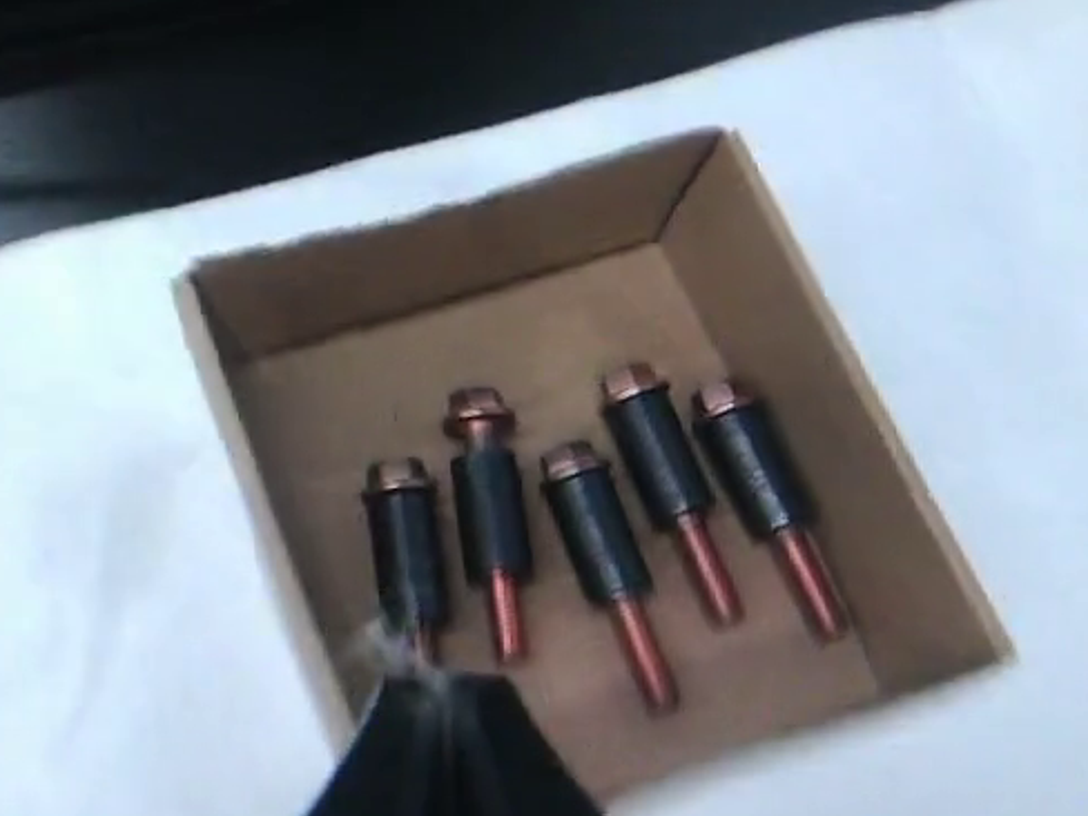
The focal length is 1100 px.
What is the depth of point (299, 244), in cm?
24.2
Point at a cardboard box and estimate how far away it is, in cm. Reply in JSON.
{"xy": [652, 253], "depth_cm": 30.0}
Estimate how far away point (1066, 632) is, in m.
0.284
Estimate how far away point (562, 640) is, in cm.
26.8
